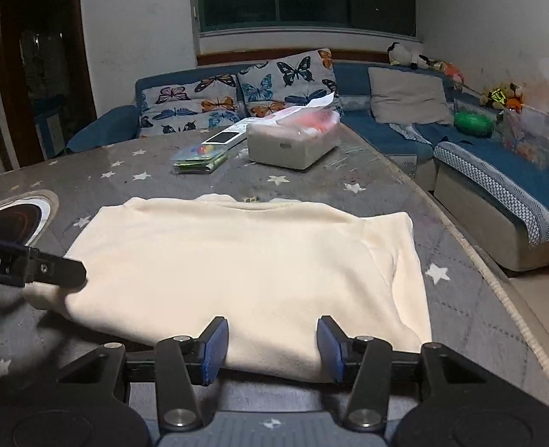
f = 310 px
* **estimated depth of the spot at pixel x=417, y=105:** 1880 mm
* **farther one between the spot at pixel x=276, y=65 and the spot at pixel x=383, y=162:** the spot at pixel x=276, y=65
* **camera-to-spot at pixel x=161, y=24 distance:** 1713 mm
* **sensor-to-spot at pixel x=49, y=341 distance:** 173 mm
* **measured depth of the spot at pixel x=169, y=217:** 260 mm
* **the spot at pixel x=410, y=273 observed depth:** 198 mm
